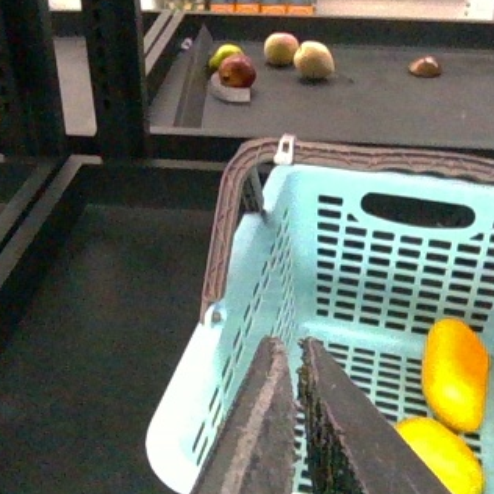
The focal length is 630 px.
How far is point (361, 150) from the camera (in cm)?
41.9
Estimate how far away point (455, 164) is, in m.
0.396
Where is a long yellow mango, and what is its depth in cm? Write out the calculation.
Pixel: (457, 360)
Opposite edges: (422, 375), (488, 375)
Apparent span = 488 - 422 = 66 px
Real span ≈ 5.8 cm
Distance from the camera = focal length · real span / apparent span = 630 · 5.8 / 66 = 55.4 cm
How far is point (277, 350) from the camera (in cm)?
8.8
